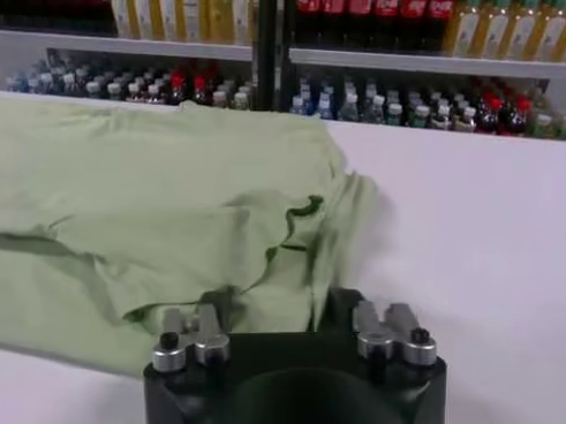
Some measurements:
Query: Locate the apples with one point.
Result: I can't tell, because I don't see any apples.
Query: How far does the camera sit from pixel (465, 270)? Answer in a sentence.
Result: Looking through the camera, pixel (465, 270) is about 10.9 inches away.
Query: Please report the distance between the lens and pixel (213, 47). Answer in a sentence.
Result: In camera coordinates, pixel (213, 47) has a depth of 43.2 inches.
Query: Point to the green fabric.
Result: (108, 196)
